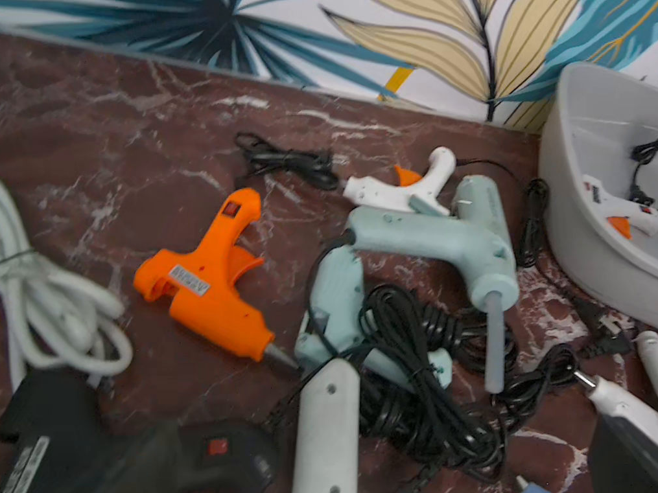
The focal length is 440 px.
**Question:** Please report the distance between the lens and the pale grey glue gun at (325, 463).
**Answer:** 241 mm

**Question:** Would you say the pale grey glue gun at (325, 463) is left or right of the gripper?
**Answer:** Left

**Question:** I'm the arm. In my wrist camera, how far is the pale grey glue gun at (325, 463) above or below where I'm pointing?
**Answer:** Down by 147 mm

